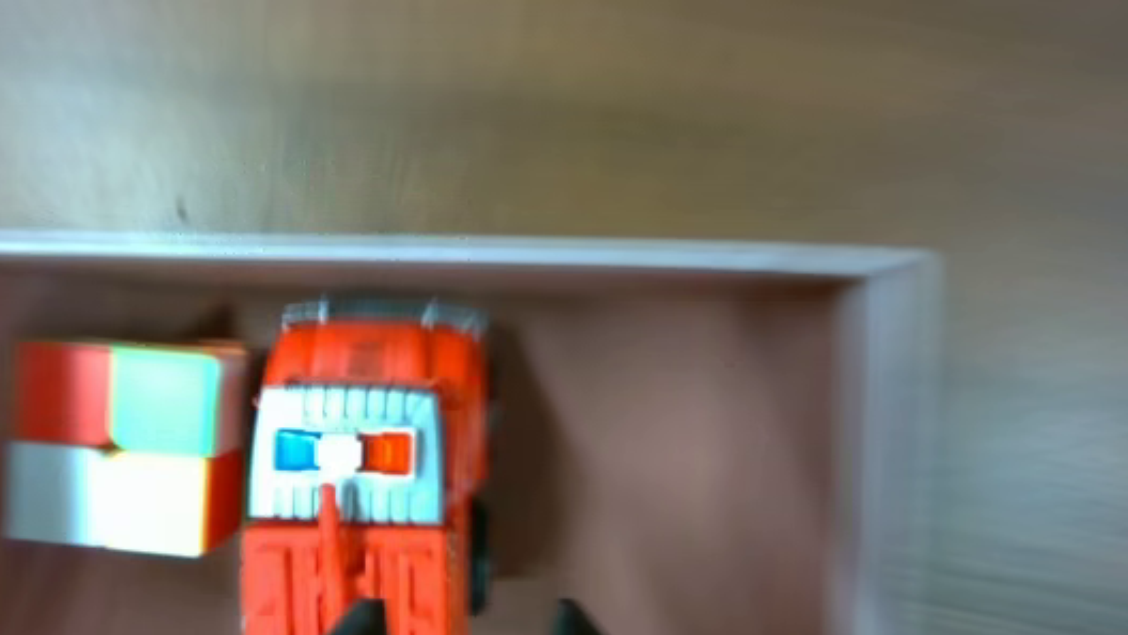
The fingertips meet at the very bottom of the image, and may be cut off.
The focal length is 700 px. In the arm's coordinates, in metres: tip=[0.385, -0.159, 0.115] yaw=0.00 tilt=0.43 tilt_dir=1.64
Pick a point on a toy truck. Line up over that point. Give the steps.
Toy truck: pixel (366, 527)
Where the gripper would land: (481, 482)
Error right in the picture: about -0.023 m
Error up in the picture: about 0.003 m
Picture right, in the arm's axes = (cos(yaw), sin(yaw)) = (cos(0.00), sin(0.00)) = (1.000, 0.000)
Picture up, in the arm's axes = (-sin(yaw), cos(yaw)) = (0.000, 1.000)
Move = error right * picture right + error up * picture up = -0.023 * (1.000, 0.000) + 0.003 * (0.000, 1.000) = (-0.023, 0.003) m
Goal = tip + move = (0.385, -0.159) + (-0.023, 0.003) = (0.362, -0.156) m
Distance to move = sqrt((-0.023)^2 + 0.003^2) = 0.023 m
Lined up already (within 0.02 m)? 0.023 >= 0.02, so no
